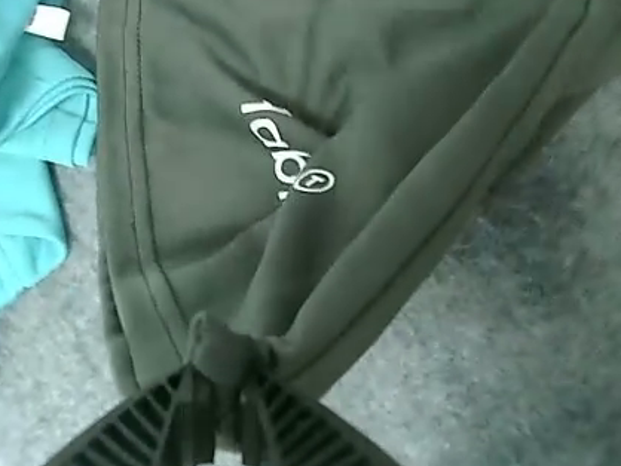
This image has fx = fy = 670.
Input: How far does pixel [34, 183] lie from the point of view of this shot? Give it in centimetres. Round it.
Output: 27 centimetres
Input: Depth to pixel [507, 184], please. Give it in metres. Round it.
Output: 0.23 metres
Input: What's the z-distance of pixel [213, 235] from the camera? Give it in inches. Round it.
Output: 9 inches
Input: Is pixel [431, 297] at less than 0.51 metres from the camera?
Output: yep
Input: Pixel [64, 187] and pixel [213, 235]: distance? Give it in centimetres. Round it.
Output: 9 centimetres
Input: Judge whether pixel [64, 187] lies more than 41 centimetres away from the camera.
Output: nope
